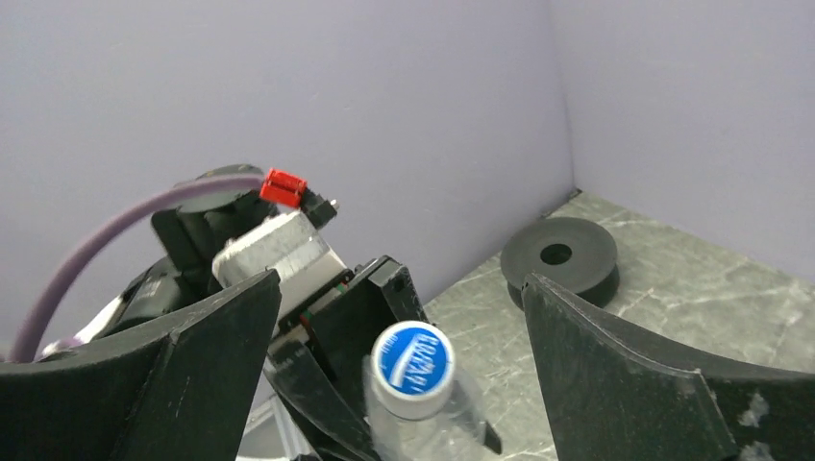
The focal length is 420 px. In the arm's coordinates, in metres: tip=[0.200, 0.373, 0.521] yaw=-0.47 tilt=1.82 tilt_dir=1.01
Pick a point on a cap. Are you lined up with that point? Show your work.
Cap: pixel (411, 355)
Where the gripper would land if lowered vertically: (420, 320)
Offset right in the picture ≈ -0.006 m
Offset up in the picture ≈ -0.011 m
Picture right, in the arm's axes = (cos(yaw), sin(yaw)) = (cos(-0.47), sin(-0.47)) = (0.892, -0.453)
Picture up, in the arm's axes = (-sin(yaw), cos(yaw)) = (0.453, 0.892)
Move = offset right × picture right + offset up × picture up = -0.006 × (0.892, -0.453) + (-0.011) × (0.453, 0.892) = (-0.010, -0.007) m
Target = tip + move = (0.200, 0.373) + (-0.010, -0.007) = (0.190, 0.366) m
Distance to move = √((-0.010)² + (-0.007)²) = 0.012 m
Lined up (within 0.02 m)? 0.012 < 0.02, so yes
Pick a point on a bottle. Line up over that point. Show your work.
Bottle: pixel (423, 393)
Where the gripper would land if lowered vertically: (420, 320)
Offset right in the picture ≈ -0.005 m
Offset up in the picture ≈ -0.021 m
Picture right, in the arm's axes = (cos(yaw), sin(yaw)) = (cos(-0.47), sin(-0.47)) = (0.892, -0.453)
Picture up, in the arm's axes = (-sin(yaw), cos(yaw)) = (0.453, 0.892)
Move = offset right × picture right + offset up × picture up = -0.005 × (0.892, -0.453) + (-0.021) × (0.453, 0.892) = (-0.014, -0.016) m
Target = tip + move = (0.200, 0.373) + (-0.014, -0.016) = (0.186, 0.357) m
Distance to move = √((-0.014)² + (-0.016)²) = 0.021 m
Lined up before the move (within 0.02 m)? 0.021 ≥ 0.02, so no
